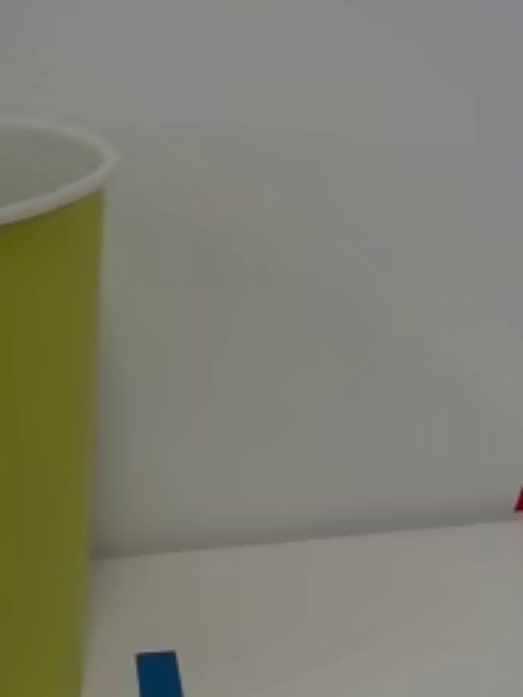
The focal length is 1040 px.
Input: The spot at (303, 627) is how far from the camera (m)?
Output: 0.486
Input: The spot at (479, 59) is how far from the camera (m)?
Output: 0.490
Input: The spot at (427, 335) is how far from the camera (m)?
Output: 0.537
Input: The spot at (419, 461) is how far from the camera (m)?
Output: 0.565
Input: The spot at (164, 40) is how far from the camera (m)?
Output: 0.454
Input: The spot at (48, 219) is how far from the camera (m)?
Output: 0.296
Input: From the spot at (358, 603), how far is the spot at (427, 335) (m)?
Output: 0.140
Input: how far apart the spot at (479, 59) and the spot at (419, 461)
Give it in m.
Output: 0.206
